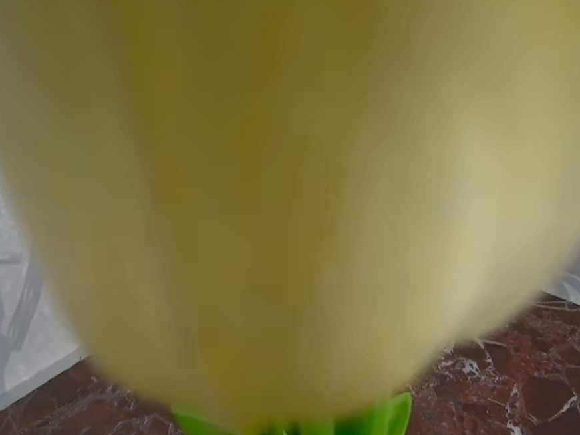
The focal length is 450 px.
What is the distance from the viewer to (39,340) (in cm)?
52.6

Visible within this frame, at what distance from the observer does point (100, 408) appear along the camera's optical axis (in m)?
0.464

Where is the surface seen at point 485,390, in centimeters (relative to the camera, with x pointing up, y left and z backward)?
(-18.5, -22.4, -47.8)

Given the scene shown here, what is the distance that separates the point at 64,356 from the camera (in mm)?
554

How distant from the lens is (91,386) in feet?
1.606

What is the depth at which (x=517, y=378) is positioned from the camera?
49.3 centimetres

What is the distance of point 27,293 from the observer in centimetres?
50.7

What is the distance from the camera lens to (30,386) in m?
0.510

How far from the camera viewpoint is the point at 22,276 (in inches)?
19.70

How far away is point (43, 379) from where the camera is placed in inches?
20.36

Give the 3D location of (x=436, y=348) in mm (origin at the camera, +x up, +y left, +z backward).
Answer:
(-25, -30, -87)
